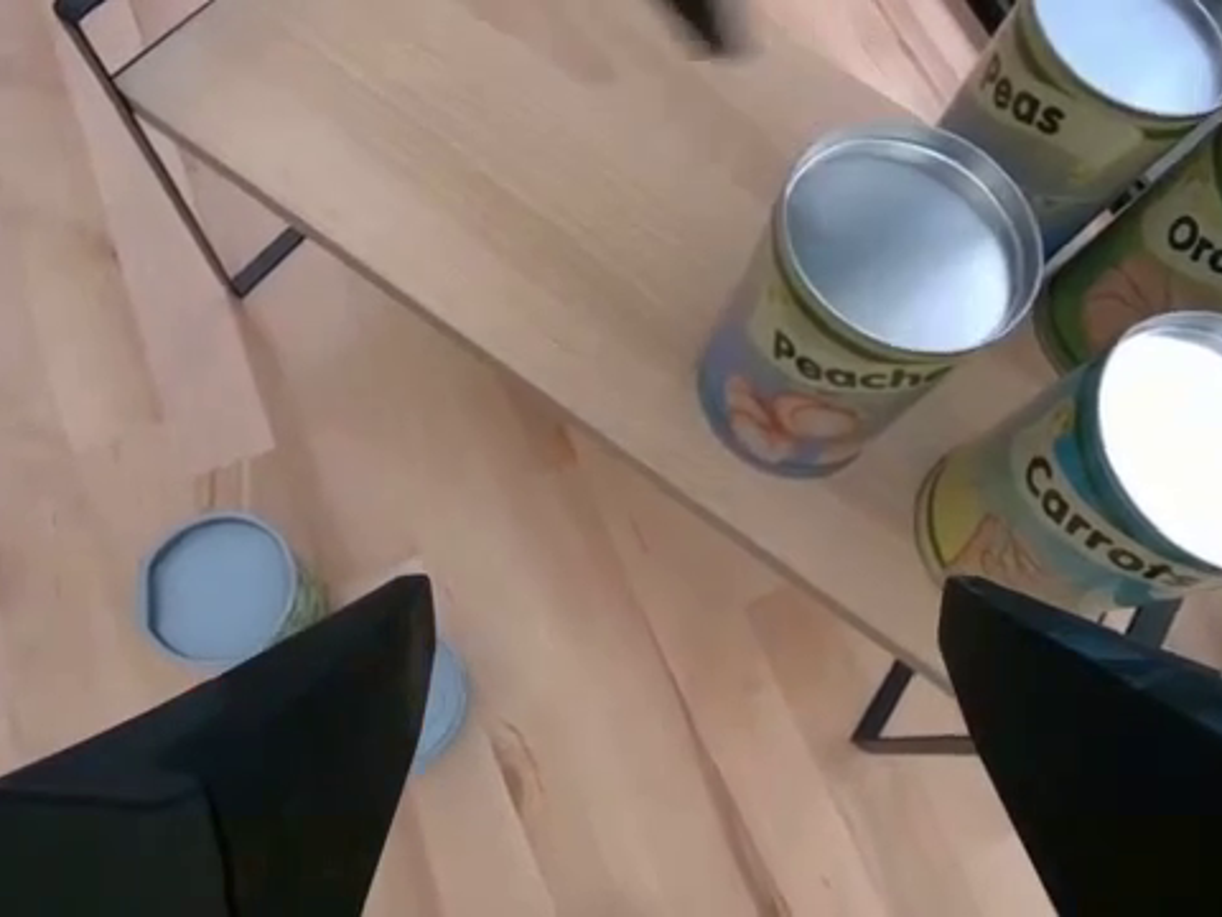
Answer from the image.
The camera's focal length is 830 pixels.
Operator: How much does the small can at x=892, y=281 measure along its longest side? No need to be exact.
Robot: 5 inches.
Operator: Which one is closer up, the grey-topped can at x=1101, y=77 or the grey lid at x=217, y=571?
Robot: The grey-topped can.
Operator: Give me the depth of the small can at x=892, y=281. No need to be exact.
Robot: 8 inches.
